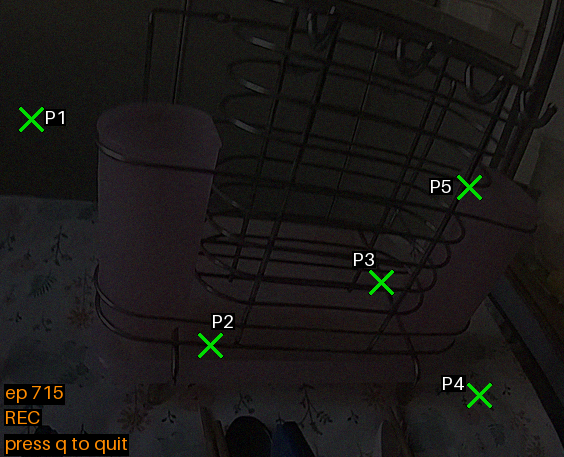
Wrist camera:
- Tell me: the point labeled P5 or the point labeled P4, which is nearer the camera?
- Looks like the point labeled P5.
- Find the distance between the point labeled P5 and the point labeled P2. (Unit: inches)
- It's about 8 in.
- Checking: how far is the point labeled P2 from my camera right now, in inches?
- Looks like 11 in.
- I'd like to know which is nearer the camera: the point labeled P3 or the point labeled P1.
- The point labeled P3, it seems.
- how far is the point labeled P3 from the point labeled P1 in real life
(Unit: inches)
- Looks like 31 in.
